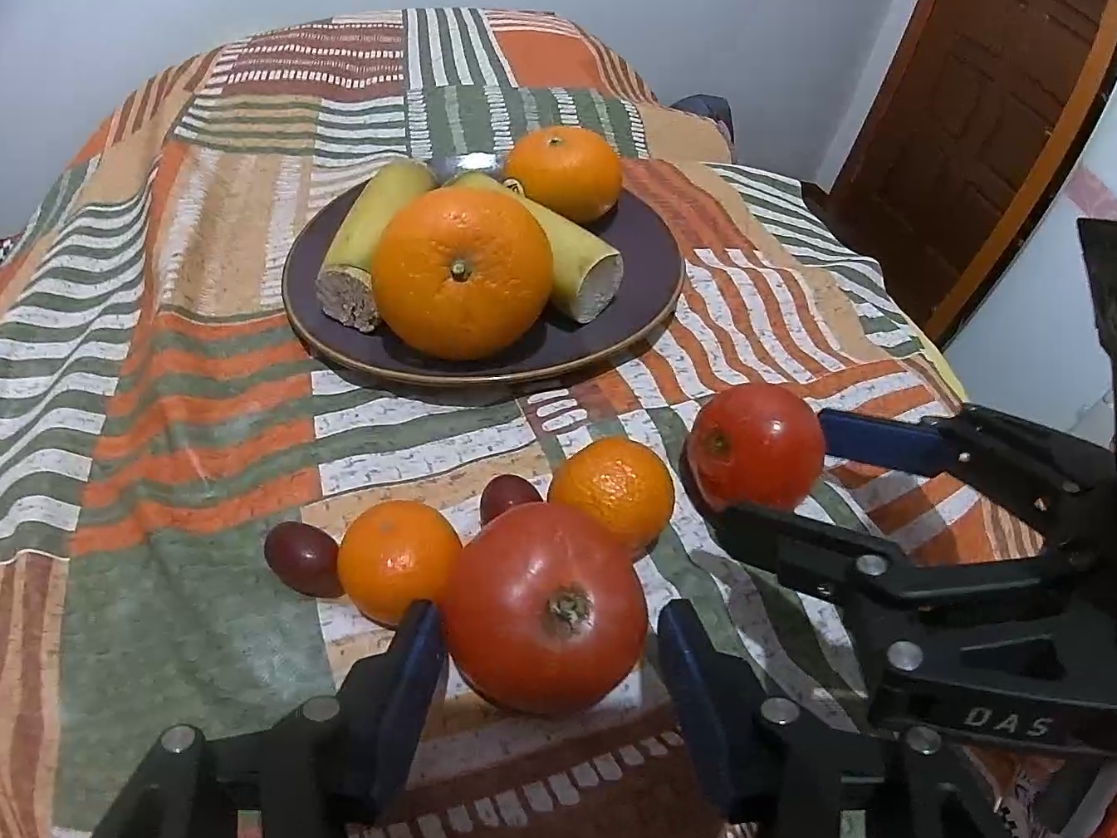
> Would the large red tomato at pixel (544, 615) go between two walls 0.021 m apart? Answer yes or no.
No.
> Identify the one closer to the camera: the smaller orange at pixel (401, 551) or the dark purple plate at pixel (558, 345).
Between the smaller orange at pixel (401, 551) and the dark purple plate at pixel (558, 345), the one closer to the camera is the smaller orange.
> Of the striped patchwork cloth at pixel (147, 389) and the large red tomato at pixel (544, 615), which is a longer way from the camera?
Ranking the striped patchwork cloth at pixel (147, 389) and the large red tomato at pixel (544, 615) by depth, the farther comes out as the striped patchwork cloth.
